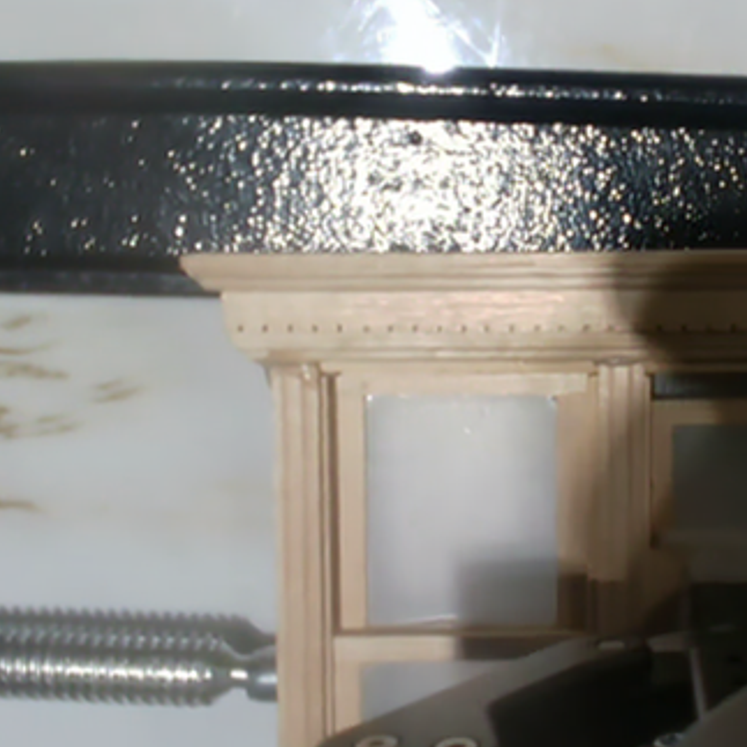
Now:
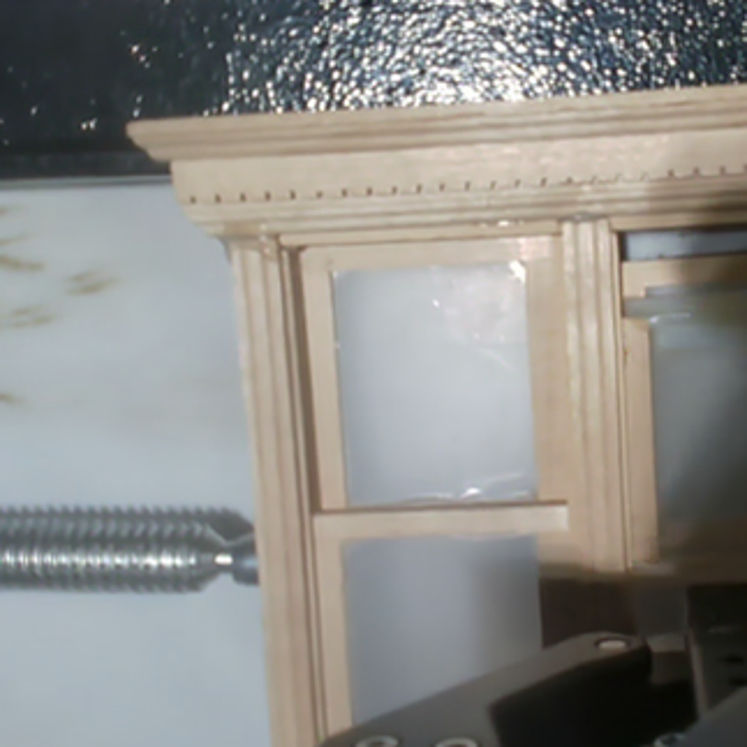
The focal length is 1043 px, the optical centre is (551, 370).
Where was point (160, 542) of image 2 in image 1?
[175, 655]
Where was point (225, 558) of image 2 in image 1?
[240, 673]
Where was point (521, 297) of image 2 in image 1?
[552, 429]
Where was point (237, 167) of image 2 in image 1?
[286, 301]
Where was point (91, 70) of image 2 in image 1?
[136, 189]
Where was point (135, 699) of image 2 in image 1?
out of view
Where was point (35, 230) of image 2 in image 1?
[64, 337]
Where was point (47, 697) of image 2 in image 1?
out of view
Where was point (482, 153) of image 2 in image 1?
[528, 299]
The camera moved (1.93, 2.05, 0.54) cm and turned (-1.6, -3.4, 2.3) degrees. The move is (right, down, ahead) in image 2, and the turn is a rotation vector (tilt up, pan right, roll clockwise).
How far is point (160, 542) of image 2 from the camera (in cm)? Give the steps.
Match in image 1: (175, 655)
Lens distortion: small
Without the rotation = (175, 655) rotated by (1.6, 3.4, -2.3) degrees = (257, 632)
Shift in x = 257 - 160 = 97 px
Pixels from centre = 257 - 551 = -294 px
Depth = (focal length · move right - pixels from centre · move ahead) / shift = (1043 · 1.93 - (-294) · 0.54) / 97 = (2012.99 - (-158.76)) / 97 = 2171.75 / 97 = 22.4 cm
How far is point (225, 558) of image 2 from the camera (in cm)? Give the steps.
Match in image 1: (240, 673)
Lens distortion: small
Without the rotation = (240, 673) rotated by (1.6, 3.4, -2.3) degrees = (320, 648)
Shift in x = 320 - 225 = 95 px
Pixels from centre = 320 - 551 = -231 px
Depth = (focal length · move right - pixels from centre · move ahead) / shift = (1043 · 1.93 - (-231) · 0.54) / 95 = (2012.99 - (-124.74)) / 95 = 2137.73 / 95 = 22.5 cm
